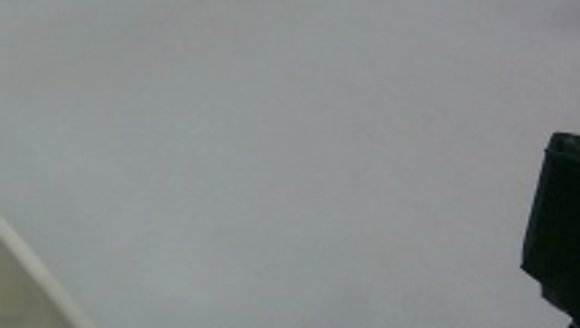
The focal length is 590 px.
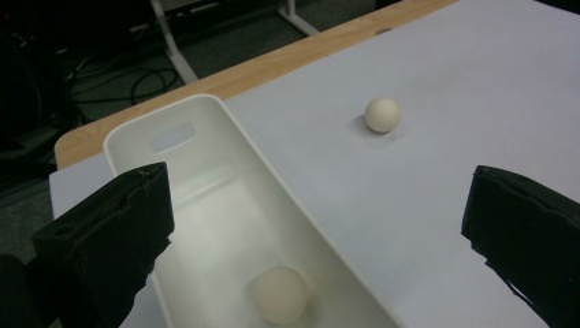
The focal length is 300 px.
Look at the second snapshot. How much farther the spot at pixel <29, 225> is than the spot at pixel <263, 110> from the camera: 70.5 cm.
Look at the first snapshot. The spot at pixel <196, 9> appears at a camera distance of 35.2 cm.
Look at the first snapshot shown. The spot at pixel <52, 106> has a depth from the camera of 26.8 cm.
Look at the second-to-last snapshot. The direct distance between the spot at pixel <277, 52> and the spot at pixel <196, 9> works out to 6.3 cm.
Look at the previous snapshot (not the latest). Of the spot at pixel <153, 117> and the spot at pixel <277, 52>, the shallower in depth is the spot at pixel <153, 117>.
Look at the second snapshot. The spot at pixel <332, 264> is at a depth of 18.0 cm.
